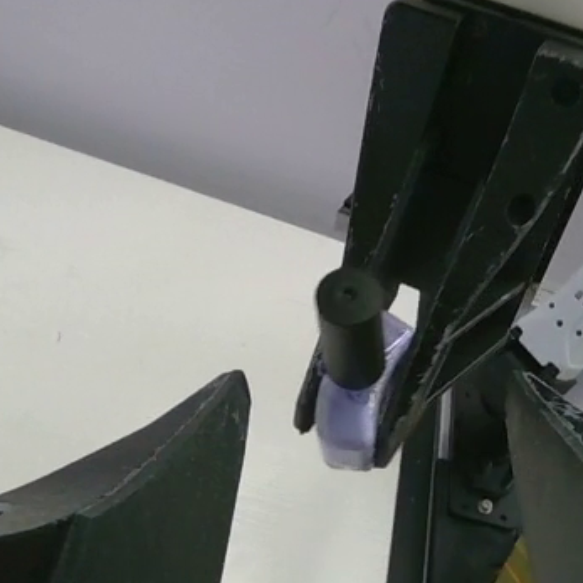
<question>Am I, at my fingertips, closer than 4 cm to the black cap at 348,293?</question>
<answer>Yes</answer>
